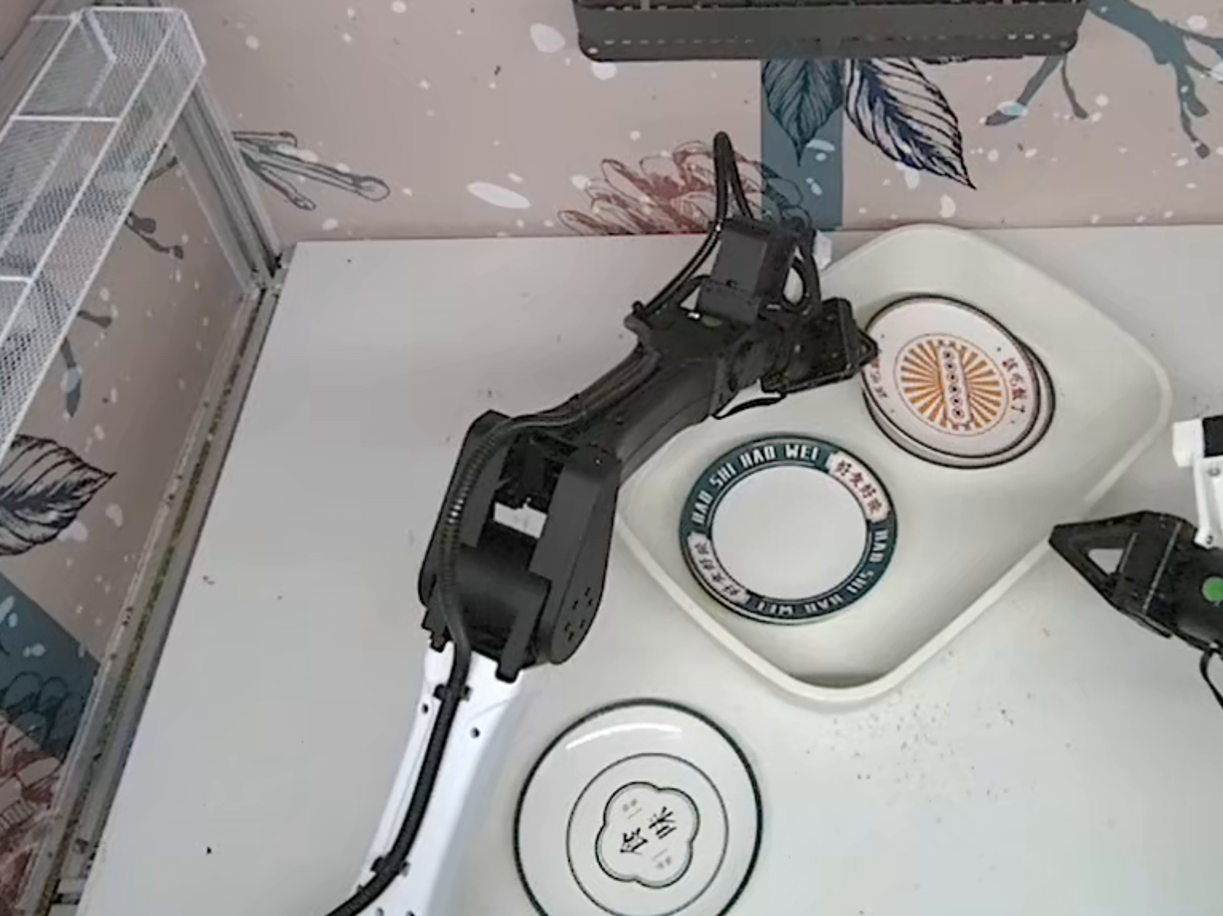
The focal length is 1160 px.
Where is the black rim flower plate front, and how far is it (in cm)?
(639, 829), 84.9 cm
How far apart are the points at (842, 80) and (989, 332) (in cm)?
28.5
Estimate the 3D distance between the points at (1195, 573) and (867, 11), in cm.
59.6
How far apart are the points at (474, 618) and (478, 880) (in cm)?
29.7
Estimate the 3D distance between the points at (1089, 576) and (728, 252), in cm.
35.2
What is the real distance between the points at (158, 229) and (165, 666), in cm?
41.0
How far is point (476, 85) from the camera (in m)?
1.13
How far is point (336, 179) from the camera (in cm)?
120.9
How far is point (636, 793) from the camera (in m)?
0.87
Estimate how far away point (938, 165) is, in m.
1.21
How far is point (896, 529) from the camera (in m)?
0.97
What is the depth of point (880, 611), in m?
0.96
